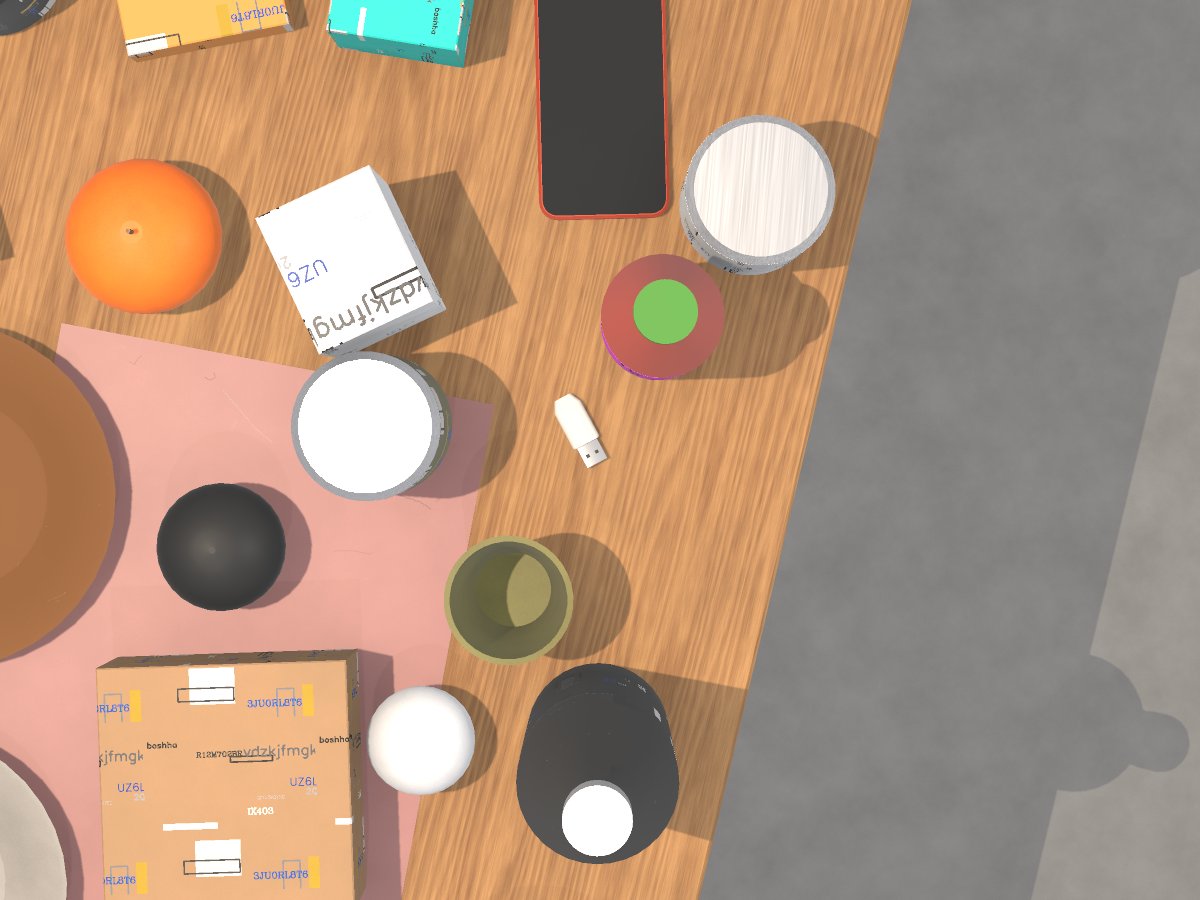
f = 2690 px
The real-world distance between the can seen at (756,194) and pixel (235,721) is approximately 0.38 m.
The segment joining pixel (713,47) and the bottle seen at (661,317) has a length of 0.24 m.
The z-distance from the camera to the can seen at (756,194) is 1.32 m.
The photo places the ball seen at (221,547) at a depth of 1.37 m.
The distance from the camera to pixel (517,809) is 1.44 m.
